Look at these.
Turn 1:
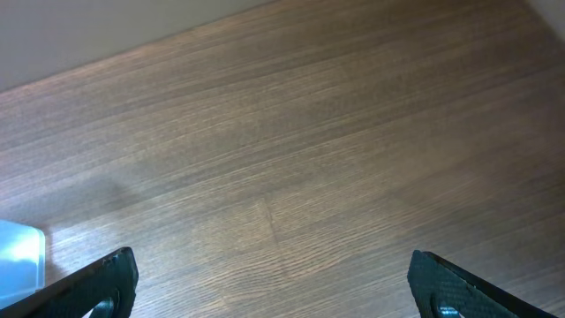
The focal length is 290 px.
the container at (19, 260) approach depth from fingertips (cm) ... 15.7
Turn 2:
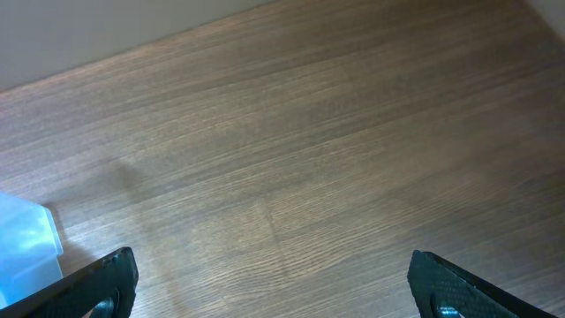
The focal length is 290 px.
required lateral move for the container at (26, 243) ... left
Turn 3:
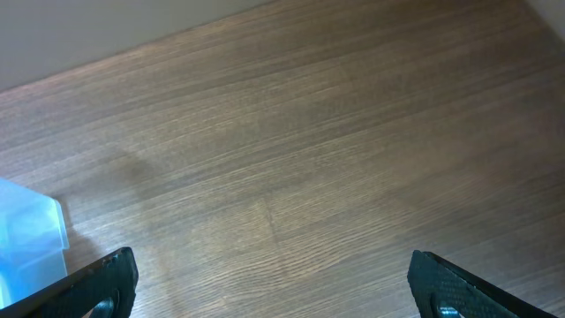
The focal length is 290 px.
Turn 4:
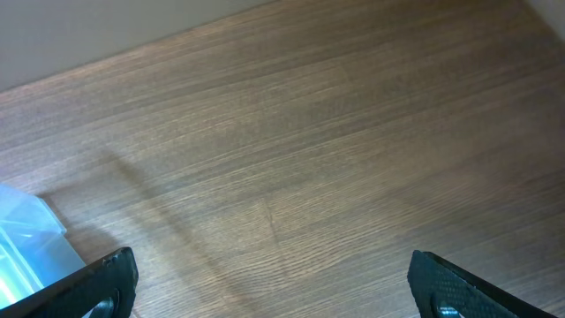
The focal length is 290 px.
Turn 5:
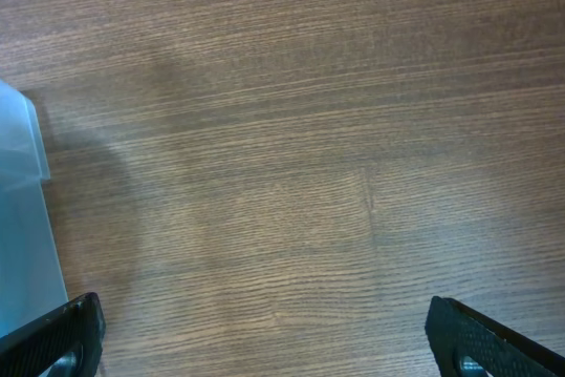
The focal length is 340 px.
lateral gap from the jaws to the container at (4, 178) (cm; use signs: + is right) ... -16.3
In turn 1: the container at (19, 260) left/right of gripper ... left
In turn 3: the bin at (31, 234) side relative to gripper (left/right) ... left
